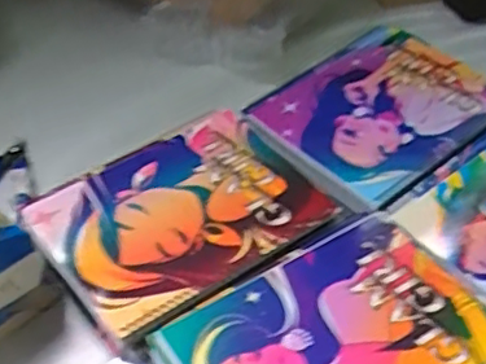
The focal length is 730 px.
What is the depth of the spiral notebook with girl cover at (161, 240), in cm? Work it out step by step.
Endpoints: (66, 284), (282, 157)
Actual span ≈ 19.3 cm
Span in the image = √((282 − 66)² + (284 − 157)²) = 251 px
Depth = focal length × actual span ÷ span in the image = 730 × 19.3 ÷ 251 = 56.1 cm
